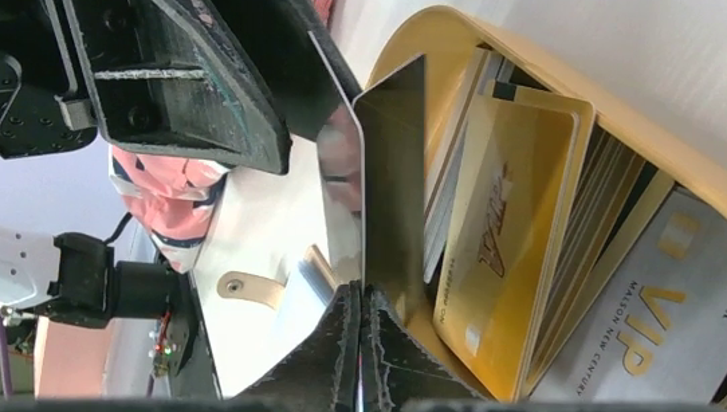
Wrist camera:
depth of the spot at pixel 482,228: 7.3 inches
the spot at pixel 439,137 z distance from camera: 10.2 inches
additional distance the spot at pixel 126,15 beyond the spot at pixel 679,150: 1.4 inches
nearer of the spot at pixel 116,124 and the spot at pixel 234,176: The spot at pixel 116,124
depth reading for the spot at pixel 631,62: 7.4 inches
